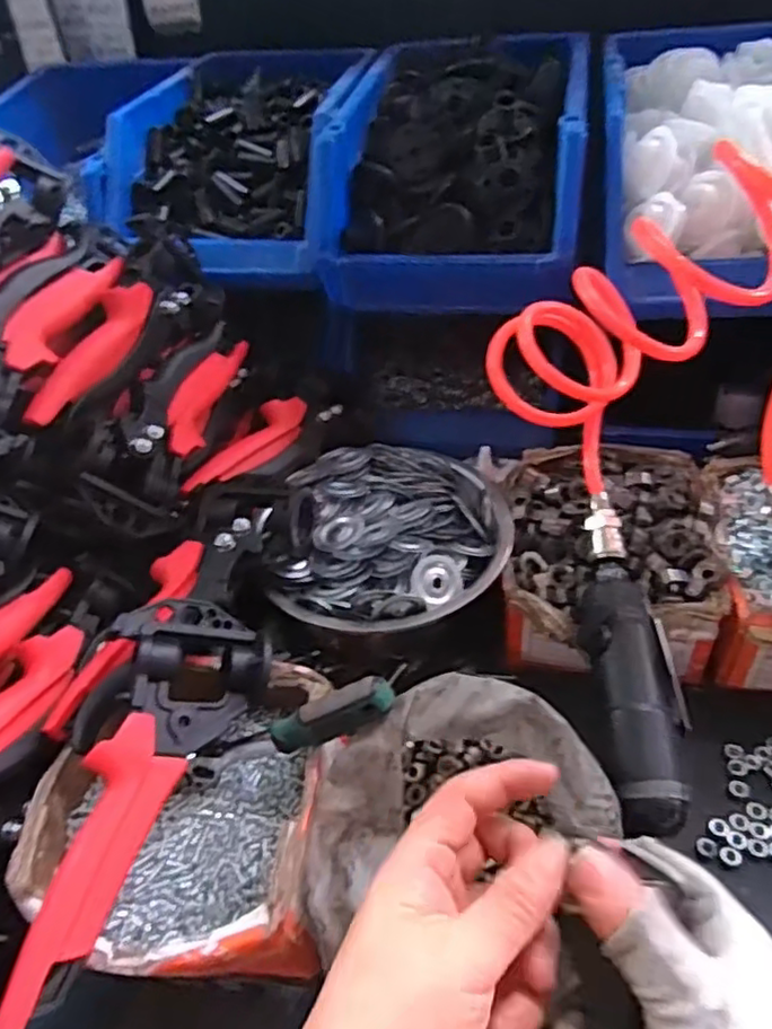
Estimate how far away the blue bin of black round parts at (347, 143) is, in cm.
60.1
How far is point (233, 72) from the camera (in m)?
0.606
